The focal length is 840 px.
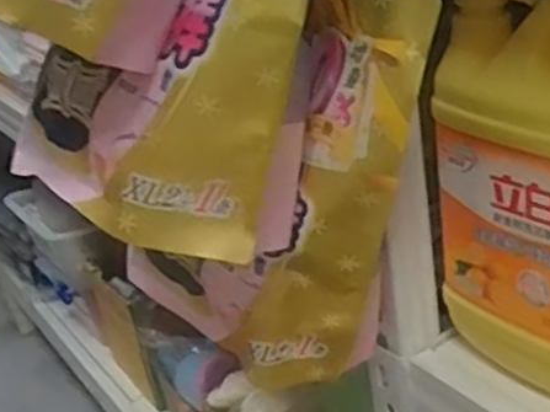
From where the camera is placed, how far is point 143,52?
0.38m

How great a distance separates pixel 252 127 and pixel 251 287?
11.5 centimetres

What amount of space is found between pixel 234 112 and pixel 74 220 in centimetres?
93.0

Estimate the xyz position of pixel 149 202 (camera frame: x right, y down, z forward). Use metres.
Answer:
(-0.056, -0.002, 0.391)

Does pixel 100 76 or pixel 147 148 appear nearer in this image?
pixel 147 148

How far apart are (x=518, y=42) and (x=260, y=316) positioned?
0.661 ft

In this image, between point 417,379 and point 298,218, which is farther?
point 417,379

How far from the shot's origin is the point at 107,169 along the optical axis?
418mm

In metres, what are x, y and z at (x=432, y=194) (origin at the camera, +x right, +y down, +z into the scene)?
(0.093, -0.006, 0.494)

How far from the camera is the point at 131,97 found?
0.40 m

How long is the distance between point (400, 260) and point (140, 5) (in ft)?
0.72

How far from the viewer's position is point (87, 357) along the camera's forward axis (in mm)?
1549

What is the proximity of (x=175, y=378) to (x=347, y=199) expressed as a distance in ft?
2.41

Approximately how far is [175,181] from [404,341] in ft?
0.67

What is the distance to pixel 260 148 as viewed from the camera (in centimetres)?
38.2

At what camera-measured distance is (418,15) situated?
0.39 meters

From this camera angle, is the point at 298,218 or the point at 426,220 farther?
the point at 426,220

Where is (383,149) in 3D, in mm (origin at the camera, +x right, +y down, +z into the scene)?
(53, -28, 409)

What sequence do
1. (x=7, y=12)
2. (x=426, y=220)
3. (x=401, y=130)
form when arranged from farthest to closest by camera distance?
1. (x=426, y=220)
2. (x=401, y=130)
3. (x=7, y=12)

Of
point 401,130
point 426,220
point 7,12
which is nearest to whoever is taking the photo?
point 7,12

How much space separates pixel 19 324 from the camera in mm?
1857

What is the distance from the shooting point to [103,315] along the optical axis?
1.37 m

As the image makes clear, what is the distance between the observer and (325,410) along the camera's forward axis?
0.85 metres
